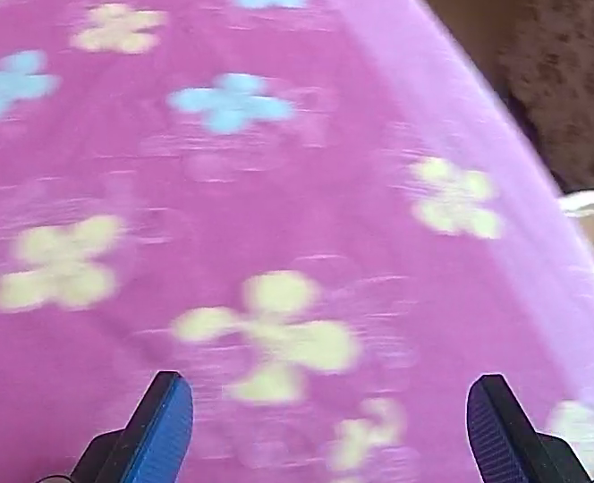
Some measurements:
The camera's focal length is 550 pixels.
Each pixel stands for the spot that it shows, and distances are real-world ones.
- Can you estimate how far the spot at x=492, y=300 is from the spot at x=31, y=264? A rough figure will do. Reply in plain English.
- My estimate is 6 inches.
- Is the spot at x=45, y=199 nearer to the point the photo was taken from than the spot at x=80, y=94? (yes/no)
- yes
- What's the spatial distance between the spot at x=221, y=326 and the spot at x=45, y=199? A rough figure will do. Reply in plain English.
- Straight line: 3 inches.
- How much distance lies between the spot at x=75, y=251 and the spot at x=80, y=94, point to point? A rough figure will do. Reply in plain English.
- My estimate is 3 inches.
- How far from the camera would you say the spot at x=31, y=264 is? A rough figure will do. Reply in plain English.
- Looks like 6 inches.
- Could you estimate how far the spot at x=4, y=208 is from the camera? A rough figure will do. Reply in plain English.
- 7 inches.
